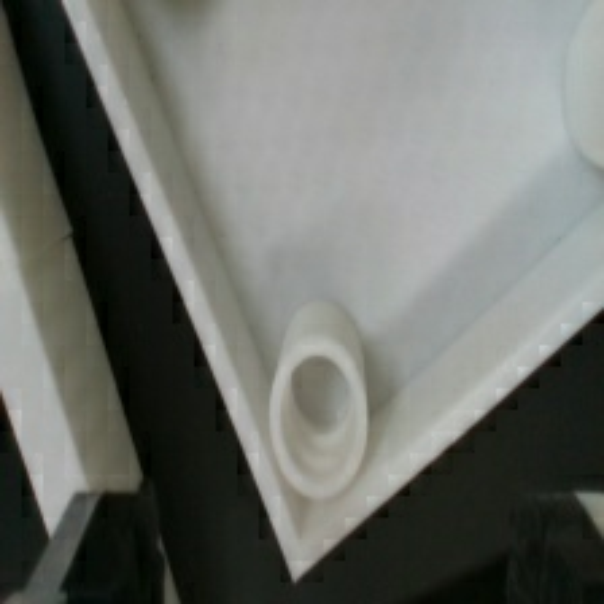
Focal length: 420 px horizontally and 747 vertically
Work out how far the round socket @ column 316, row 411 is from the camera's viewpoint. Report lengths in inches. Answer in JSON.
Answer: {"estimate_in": 6.6}
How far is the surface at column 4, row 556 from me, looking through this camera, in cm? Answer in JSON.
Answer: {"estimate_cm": 19.3}
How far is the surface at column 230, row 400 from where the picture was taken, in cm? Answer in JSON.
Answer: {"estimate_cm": 14.2}
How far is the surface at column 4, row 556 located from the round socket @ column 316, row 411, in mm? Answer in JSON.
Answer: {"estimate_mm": 150}
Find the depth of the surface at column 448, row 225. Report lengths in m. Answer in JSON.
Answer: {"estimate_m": 0.153}
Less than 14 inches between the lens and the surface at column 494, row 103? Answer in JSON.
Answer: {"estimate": true}
